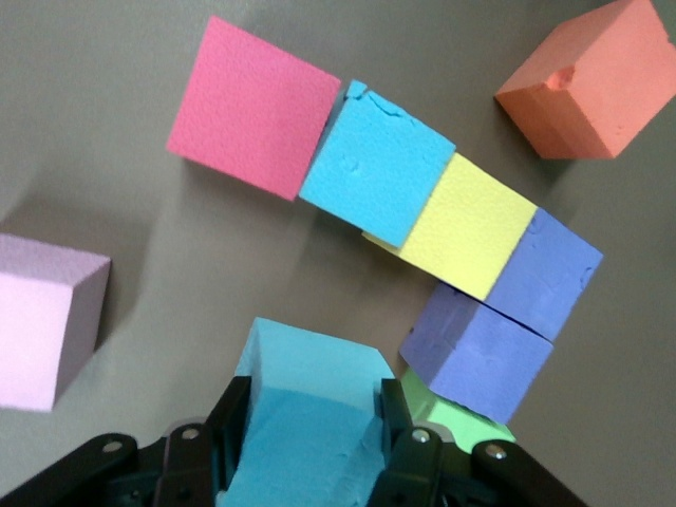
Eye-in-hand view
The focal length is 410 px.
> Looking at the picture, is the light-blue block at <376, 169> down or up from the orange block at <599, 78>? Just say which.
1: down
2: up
1: down
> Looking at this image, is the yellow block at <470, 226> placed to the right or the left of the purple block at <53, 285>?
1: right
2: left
1: right
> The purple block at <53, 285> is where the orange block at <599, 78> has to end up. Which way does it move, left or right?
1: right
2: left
2: left
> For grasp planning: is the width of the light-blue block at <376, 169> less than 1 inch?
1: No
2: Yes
1: No
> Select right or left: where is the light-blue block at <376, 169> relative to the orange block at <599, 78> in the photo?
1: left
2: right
1: left
